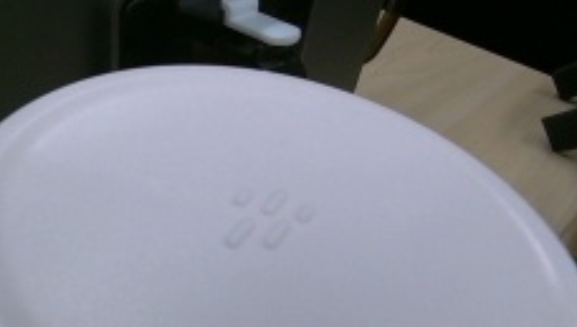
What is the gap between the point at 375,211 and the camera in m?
0.09

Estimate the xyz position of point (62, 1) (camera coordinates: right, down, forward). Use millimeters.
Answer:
(-68, -49, 160)

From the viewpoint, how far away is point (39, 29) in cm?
15.8

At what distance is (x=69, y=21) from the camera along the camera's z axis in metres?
0.17

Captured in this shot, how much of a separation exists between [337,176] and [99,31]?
117 millimetres

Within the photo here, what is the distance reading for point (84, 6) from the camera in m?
0.17

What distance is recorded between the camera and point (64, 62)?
170mm

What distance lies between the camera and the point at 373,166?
96mm

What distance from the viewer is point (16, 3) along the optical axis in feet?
0.49

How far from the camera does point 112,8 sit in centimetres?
17.1

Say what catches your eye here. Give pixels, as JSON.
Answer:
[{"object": "white latch", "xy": [261, 19]}, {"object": "white lid", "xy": [264, 297]}]

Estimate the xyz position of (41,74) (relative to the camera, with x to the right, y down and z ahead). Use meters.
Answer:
(-0.077, -0.028, 0.165)
